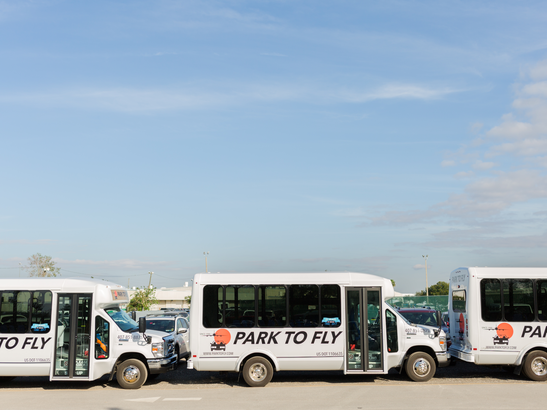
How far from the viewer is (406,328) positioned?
13.2 metres

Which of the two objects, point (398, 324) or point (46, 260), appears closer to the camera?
point (398, 324)

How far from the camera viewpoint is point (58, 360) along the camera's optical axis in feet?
42.4

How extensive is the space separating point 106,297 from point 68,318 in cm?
94

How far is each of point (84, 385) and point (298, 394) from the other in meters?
5.44

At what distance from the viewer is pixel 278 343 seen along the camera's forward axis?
13100 mm

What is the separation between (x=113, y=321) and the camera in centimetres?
1317

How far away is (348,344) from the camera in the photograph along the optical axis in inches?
513

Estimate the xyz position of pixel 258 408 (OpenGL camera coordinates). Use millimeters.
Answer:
(-275, -3842, -10581)

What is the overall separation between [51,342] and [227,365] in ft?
13.4

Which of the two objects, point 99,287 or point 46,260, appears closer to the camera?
point 99,287

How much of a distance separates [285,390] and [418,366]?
3236mm

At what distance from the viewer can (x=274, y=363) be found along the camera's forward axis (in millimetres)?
13103

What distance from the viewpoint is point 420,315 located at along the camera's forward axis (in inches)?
682

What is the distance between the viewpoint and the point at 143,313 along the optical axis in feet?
135

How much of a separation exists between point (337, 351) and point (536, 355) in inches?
187

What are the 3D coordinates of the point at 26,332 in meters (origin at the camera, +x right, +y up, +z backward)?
(-5.72, -2.95, -13.06)

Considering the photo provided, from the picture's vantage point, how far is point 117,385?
13.7 m

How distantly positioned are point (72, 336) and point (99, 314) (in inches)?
30.5

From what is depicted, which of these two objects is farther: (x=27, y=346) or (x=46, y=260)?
(x=46, y=260)

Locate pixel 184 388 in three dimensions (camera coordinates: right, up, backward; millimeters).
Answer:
(-2099, -4316, -13196)
